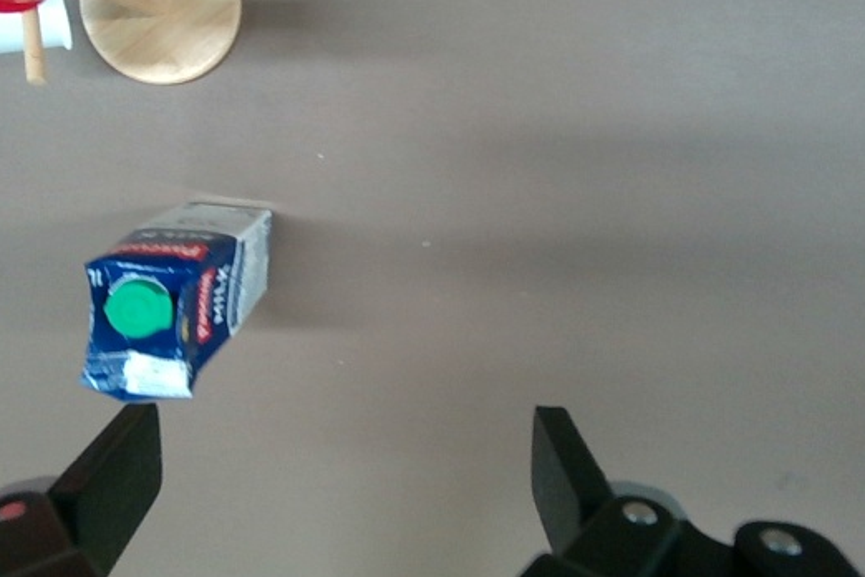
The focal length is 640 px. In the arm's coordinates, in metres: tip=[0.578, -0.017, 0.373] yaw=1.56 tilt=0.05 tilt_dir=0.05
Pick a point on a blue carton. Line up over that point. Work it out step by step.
Blue carton: at (176, 287)
Going straight down, the gripper lands at: (373, 216)
Gap right in the picture ≈ -0.105 m
Gap up in the picture ≈ -0.007 m
Picture right, in the arm's axes = (cos(yaw), sin(yaw)) = (cos(1.56), sin(1.56)) = (0.011, 1.000)
Picture up, in the arm's axes = (-sin(yaw), cos(yaw)) = (-1.000, 0.011)
Move = gap right × picture right + gap up × picture up = -0.105 × (0.011, 1.000) + (-0.007) × (-1.000, 0.011) = (0.006, -0.105) m
New position = tip + move = (0.578, -0.017) + (0.006, -0.105) = (0.584, -0.122) m
Distance to move = √(0.006² + (-0.105)²) = 0.105 m
Already lined up (within 0.02 m)? 0.105 ≥ 0.02, so no
